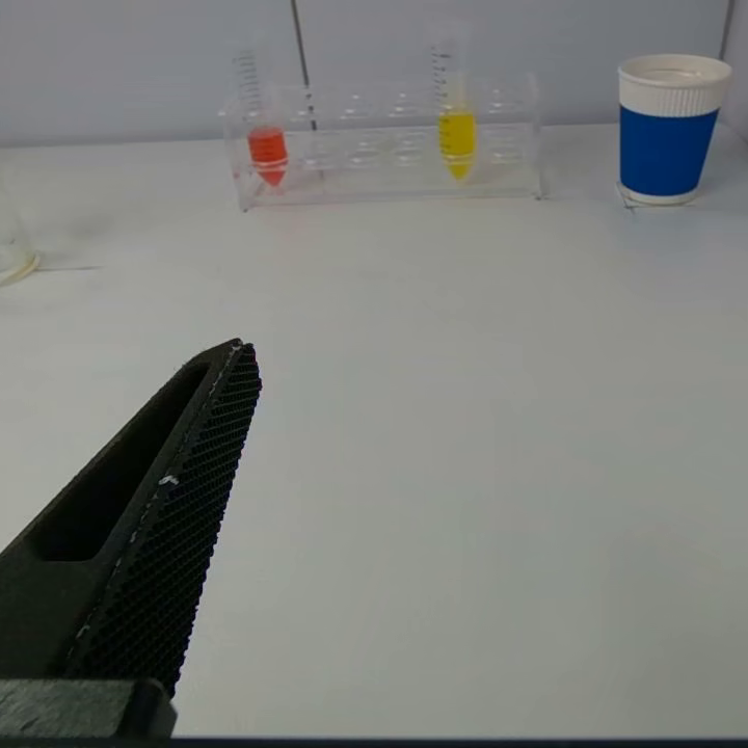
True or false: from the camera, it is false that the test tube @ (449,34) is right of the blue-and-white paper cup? True
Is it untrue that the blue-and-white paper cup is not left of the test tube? No
